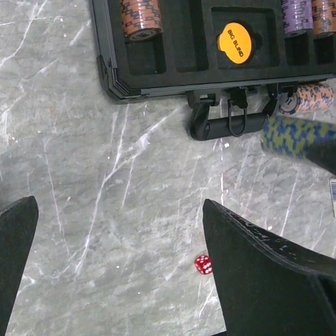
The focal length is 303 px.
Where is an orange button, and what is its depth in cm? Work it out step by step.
Position in the image: (234, 42)
Edges: (223, 29), (250, 56)
Span in pixels = √((250 - 223)² + (56 - 29)²) = 38 px
Actual span ≈ 4.7 cm
Distance = focal length × actual span / span in pixels = 303 × 4.7 / 38 = 37.5 cm
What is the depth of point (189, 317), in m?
0.389
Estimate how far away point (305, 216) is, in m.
0.462
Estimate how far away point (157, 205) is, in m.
0.365
